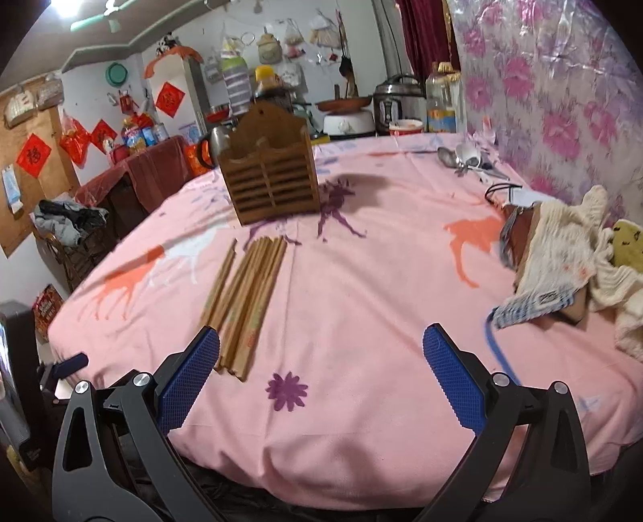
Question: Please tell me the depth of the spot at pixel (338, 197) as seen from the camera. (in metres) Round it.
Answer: 0.42 metres

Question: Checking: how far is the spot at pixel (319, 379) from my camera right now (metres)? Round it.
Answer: 0.17 metres

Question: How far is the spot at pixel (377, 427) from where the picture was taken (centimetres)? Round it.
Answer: 13 centimetres

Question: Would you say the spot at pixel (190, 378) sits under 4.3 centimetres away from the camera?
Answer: no

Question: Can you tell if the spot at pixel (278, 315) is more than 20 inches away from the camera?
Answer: no

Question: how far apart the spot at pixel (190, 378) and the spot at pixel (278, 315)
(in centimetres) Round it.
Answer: 16 centimetres

